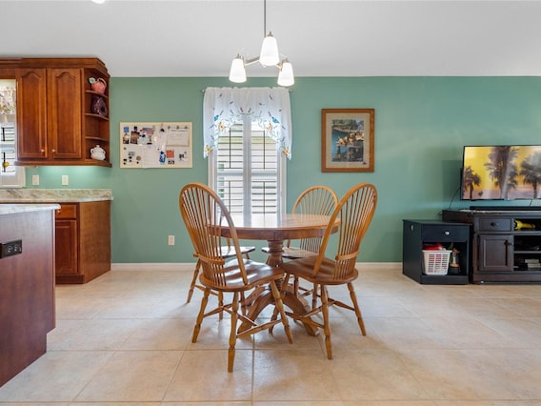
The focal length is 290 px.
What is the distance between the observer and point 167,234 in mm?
3389

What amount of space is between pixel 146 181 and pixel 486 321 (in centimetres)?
339

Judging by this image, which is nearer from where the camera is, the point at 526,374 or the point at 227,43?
the point at 526,374

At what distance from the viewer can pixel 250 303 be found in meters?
2.06

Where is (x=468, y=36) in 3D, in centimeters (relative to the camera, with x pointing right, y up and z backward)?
(190, 160, -292)

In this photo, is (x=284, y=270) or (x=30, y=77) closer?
(x=284, y=270)

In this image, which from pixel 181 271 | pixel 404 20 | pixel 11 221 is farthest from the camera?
pixel 181 271

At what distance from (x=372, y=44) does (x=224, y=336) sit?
2.95 metres

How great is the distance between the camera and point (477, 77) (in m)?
3.49

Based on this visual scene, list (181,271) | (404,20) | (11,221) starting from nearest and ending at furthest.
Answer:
(11,221), (404,20), (181,271)

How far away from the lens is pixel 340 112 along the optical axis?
3.42 metres

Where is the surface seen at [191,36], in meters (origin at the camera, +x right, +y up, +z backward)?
(-0.76, 1.59, -2.80)

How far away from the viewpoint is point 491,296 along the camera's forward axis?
2662mm

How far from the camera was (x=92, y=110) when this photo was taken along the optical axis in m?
3.13

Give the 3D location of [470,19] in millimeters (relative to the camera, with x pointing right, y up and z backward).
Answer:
(1797, 1656, -2735)

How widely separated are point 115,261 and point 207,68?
8.00 ft

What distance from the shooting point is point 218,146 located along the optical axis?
3396mm

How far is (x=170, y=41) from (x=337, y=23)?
159cm

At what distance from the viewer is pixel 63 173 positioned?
3.27 metres

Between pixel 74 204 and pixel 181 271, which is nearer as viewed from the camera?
pixel 74 204

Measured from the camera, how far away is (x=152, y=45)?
2.88 metres

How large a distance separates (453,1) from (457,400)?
9.68ft

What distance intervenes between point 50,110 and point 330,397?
11.7 feet
